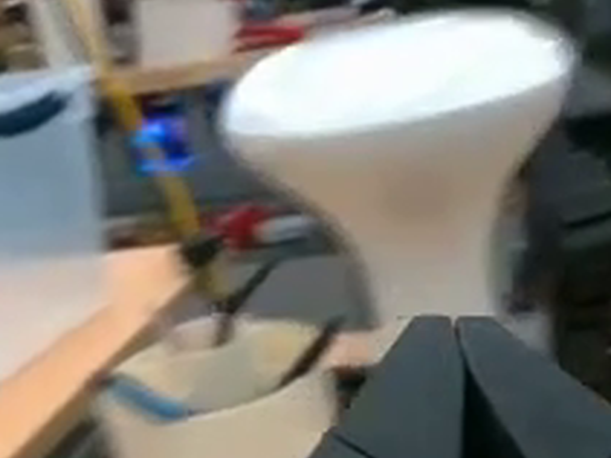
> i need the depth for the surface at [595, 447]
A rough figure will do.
7 centimeters
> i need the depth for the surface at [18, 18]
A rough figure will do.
242 centimeters
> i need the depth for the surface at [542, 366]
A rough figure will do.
9 centimeters
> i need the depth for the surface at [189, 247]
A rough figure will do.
106 centimeters
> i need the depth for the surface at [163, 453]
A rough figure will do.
58 centimeters
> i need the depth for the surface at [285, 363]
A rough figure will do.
62 centimeters
